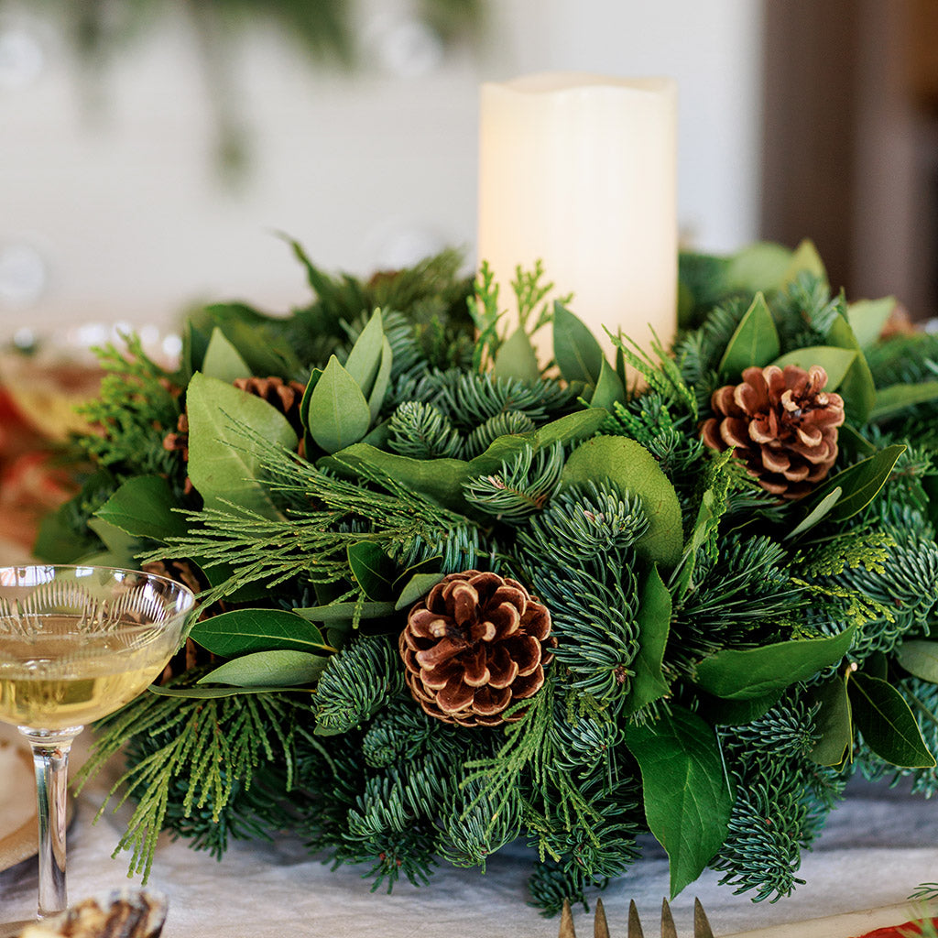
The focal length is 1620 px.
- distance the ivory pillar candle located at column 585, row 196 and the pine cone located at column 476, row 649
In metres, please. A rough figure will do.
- 0.23 m
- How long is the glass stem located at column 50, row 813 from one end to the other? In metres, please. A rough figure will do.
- 0.06 m
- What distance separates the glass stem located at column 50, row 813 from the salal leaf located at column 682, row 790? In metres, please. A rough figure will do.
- 0.22 m
